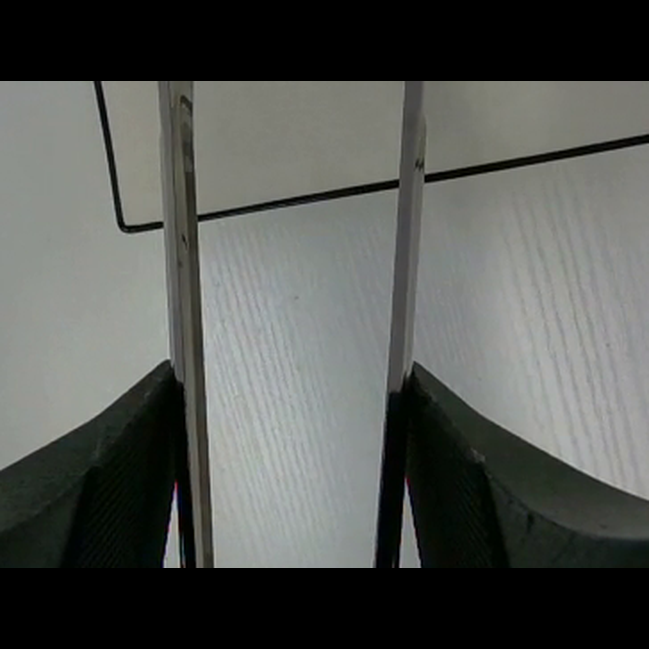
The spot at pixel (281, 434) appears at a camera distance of 29 cm.
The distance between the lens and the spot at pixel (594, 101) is 23 cm.
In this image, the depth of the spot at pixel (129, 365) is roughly 30 cm.
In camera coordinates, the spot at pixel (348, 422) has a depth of 28 cm.
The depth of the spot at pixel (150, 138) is 26 cm.
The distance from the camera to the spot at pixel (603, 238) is 25 cm.
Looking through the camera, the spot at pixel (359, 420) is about 28 cm away.
